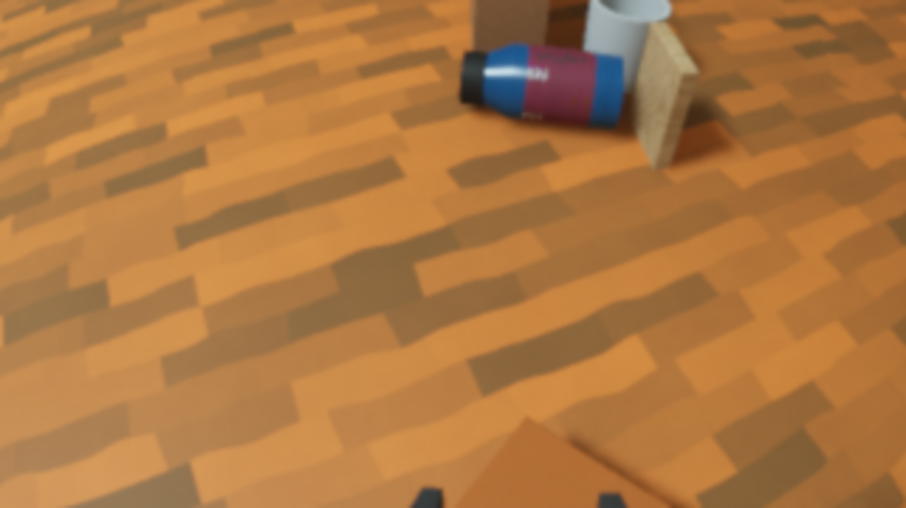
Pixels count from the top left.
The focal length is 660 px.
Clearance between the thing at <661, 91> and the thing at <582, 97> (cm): 1.0
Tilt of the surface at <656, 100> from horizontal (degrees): 90
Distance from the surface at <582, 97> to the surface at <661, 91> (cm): 4.1
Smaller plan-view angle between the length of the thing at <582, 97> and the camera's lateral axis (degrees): 7
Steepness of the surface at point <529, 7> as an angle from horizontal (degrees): 90
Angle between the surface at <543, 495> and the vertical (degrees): 90
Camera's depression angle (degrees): 51
